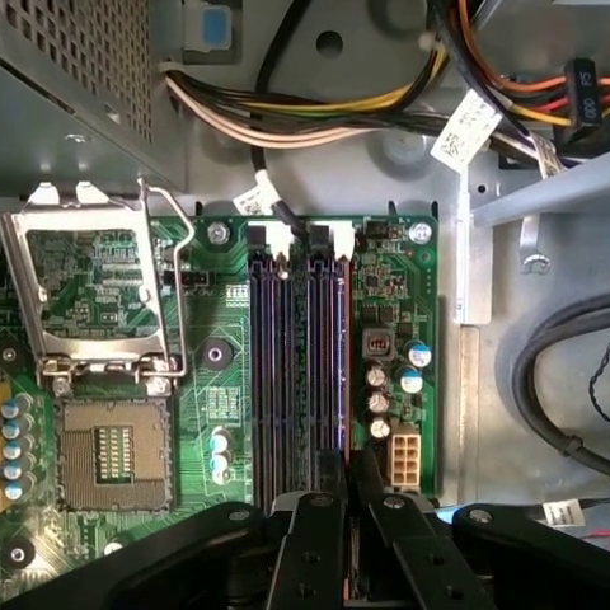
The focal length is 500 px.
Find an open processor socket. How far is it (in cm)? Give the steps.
Location: (115, 450)
Edge pixels: (113, 401), (115, 510)
Size in the image = √((115 - 113)² + (510 - 401)²) = 109 px
Physical size ≈ 4.1 cm
Distance from the camera = focal length × physical size / size in the image = 500 × 4.1 / 109 = 18.8 cm
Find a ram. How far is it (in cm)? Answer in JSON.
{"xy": [343, 369], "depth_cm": 16.7}
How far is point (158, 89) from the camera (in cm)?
15.4
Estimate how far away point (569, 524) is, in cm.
18.1
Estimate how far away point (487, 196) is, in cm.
18.4
